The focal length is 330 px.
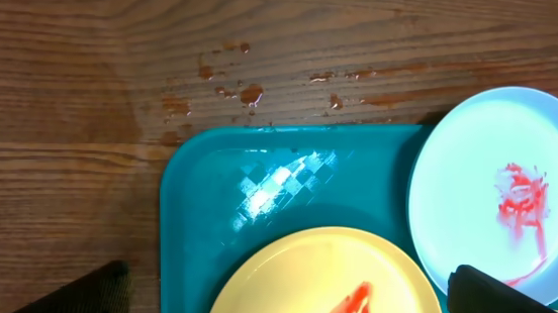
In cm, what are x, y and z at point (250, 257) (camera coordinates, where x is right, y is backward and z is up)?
(-2.2, -25.0, -7.8)

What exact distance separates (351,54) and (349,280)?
0.188 meters

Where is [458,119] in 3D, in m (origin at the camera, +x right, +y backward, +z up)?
(0.143, -0.256, 0.029)

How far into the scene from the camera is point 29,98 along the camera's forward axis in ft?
0.798

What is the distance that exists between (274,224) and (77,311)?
0.189 meters

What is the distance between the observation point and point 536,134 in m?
0.276

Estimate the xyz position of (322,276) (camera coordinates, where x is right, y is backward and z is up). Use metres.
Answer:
(0.034, -0.253, -0.093)

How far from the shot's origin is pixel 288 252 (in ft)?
0.822

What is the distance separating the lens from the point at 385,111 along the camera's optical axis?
281 millimetres

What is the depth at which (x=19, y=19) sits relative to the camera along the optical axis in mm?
248

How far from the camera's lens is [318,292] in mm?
252

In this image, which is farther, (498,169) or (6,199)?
(498,169)

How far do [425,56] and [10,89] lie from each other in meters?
0.331

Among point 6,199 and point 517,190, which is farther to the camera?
point 517,190

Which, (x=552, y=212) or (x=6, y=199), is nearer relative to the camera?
(x=6, y=199)

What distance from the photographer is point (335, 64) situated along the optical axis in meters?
0.279

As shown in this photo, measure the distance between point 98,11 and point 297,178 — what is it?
0.199 m

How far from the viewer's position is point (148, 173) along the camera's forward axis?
24.9 cm

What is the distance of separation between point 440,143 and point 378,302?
0.136 m

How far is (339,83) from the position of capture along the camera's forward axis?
0.911 feet

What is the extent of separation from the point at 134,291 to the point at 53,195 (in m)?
0.090
